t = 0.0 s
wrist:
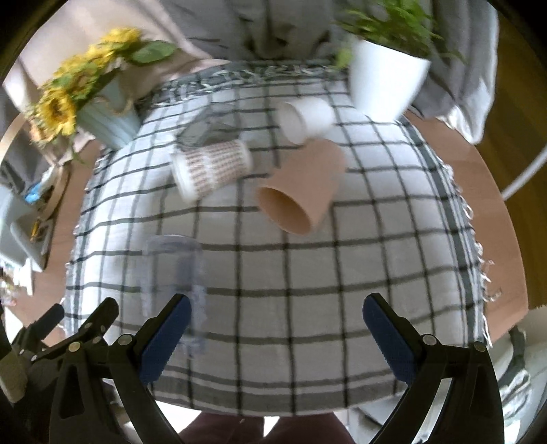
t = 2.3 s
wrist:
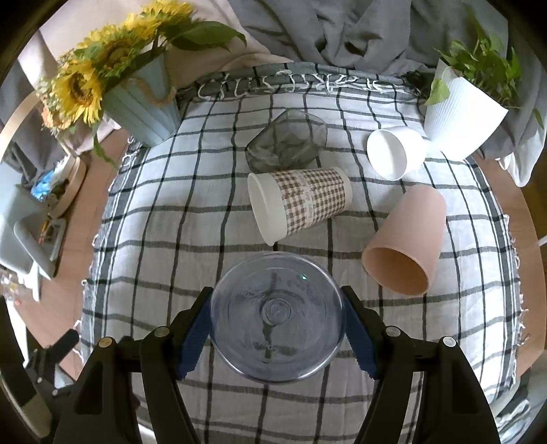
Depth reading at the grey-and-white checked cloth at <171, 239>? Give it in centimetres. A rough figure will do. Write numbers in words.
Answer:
Twenty-four centimetres.
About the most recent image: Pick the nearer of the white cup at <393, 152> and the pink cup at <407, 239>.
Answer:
The pink cup.
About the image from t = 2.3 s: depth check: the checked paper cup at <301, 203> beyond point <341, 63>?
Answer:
No.
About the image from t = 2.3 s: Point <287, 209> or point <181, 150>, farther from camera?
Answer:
Point <181, 150>.
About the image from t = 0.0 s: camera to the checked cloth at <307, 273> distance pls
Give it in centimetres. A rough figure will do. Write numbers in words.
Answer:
Twenty-three centimetres.
